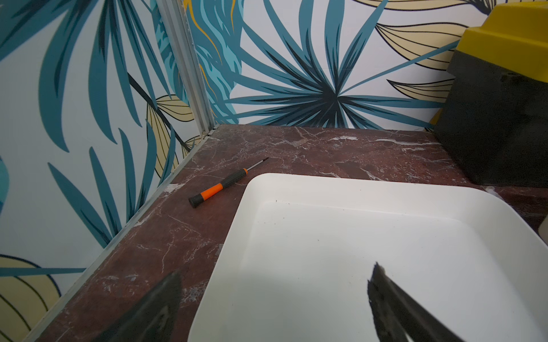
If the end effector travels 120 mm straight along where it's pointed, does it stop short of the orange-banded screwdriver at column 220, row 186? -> Yes.
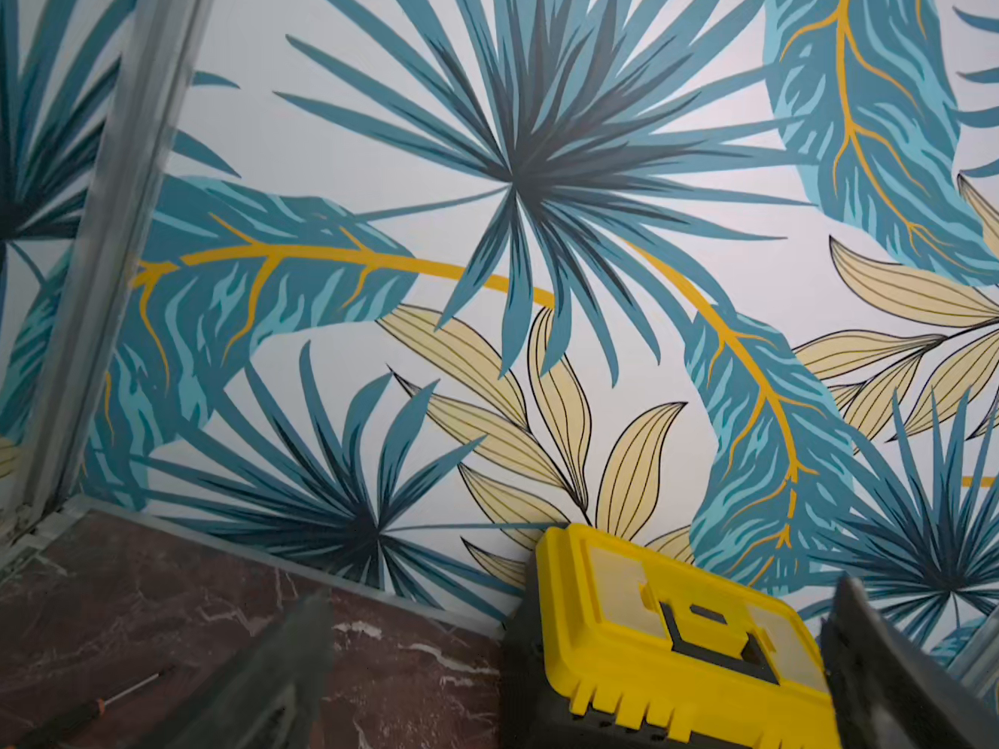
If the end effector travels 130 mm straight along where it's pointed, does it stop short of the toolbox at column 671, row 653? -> Yes.
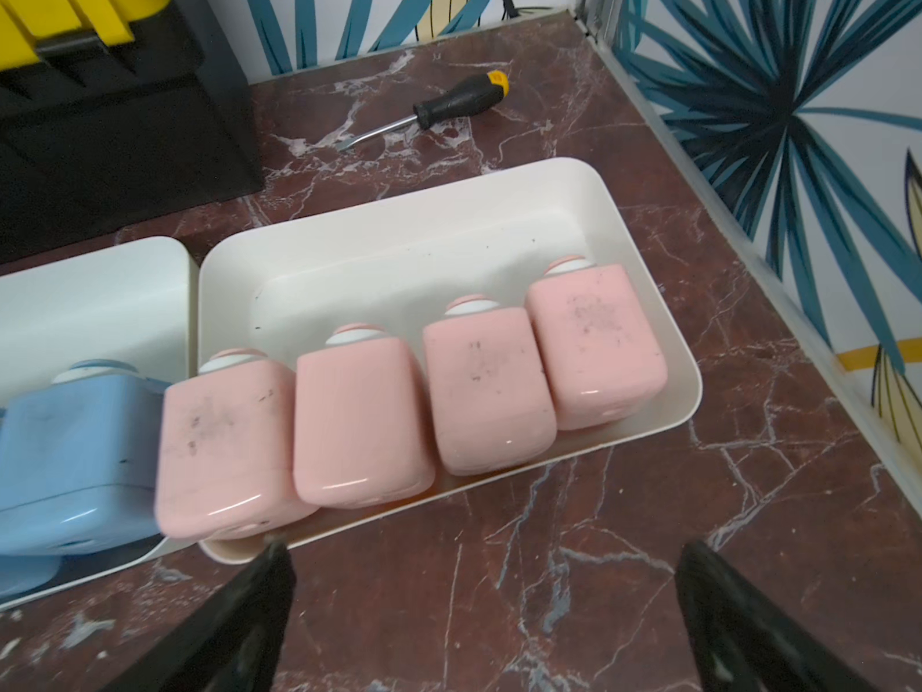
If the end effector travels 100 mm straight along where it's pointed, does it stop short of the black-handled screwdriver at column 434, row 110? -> Yes.
